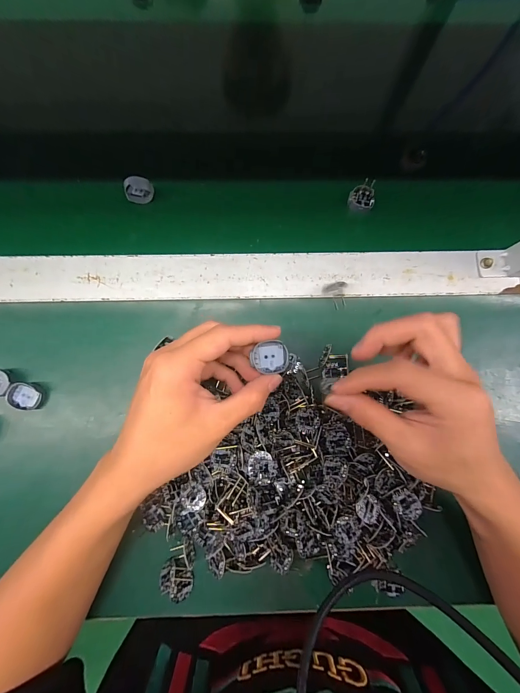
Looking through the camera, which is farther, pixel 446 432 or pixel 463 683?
pixel 463 683

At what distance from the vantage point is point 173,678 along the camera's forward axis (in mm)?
229

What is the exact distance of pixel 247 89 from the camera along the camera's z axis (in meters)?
0.779

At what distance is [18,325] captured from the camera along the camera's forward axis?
0.307 meters

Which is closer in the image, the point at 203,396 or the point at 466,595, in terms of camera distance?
the point at 203,396

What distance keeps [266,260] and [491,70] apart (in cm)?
82.4

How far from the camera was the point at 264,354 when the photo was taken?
0.227 m

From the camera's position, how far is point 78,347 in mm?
307

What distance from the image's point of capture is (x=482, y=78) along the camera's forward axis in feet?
2.288

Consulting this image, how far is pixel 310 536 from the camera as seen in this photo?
27.9 cm

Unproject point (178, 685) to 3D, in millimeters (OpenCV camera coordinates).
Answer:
(-60, 251, 225)

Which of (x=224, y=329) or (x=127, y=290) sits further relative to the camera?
(x=127, y=290)

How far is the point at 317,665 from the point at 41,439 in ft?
0.994

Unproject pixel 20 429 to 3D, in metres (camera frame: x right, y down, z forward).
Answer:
(-0.235, 0.082, 0.300)

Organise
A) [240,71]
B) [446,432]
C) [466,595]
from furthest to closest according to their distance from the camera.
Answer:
[240,71] → [466,595] → [446,432]

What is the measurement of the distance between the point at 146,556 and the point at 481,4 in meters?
0.839

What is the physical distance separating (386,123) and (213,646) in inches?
34.90

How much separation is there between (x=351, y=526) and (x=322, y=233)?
1.352 ft

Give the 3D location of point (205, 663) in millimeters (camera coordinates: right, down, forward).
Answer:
(-44, 257, 247)

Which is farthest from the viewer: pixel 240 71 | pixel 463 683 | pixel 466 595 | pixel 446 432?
pixel 240 71

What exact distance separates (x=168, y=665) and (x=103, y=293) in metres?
0.324

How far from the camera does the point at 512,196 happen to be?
1.264 ft

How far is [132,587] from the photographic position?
0.959ft
